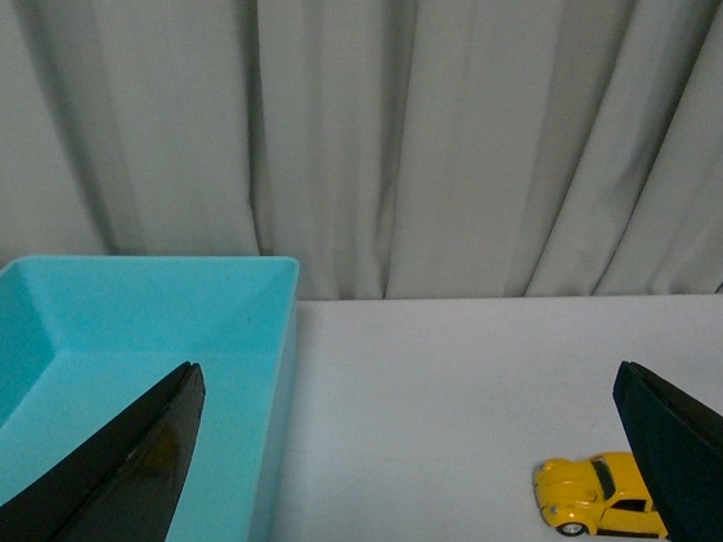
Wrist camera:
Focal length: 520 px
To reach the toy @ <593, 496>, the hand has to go right.
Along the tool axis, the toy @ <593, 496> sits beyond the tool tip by 125 mm.
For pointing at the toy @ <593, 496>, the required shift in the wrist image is down.
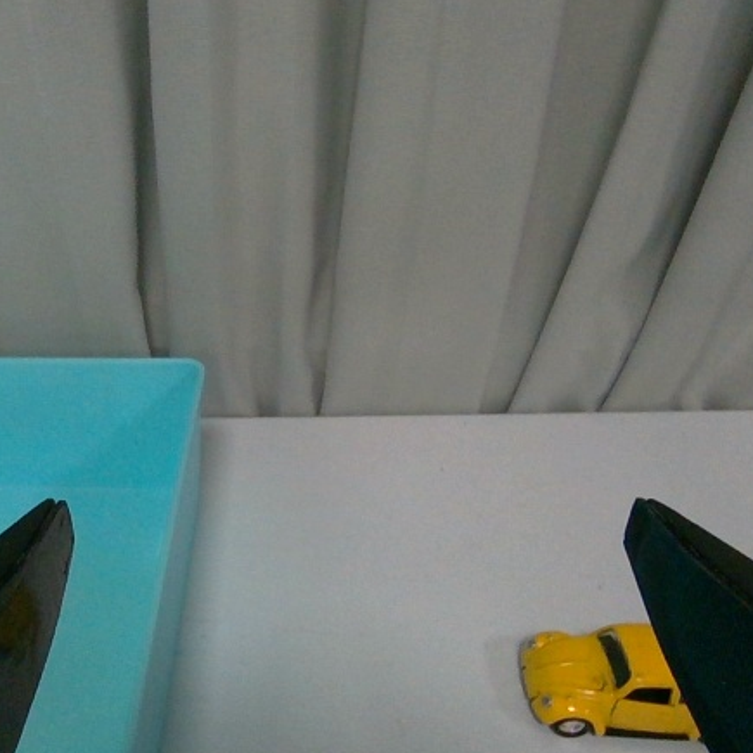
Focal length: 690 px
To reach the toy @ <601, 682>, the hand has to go right.
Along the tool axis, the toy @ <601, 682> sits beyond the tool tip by 123 mm.
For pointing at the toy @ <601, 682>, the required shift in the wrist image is down.
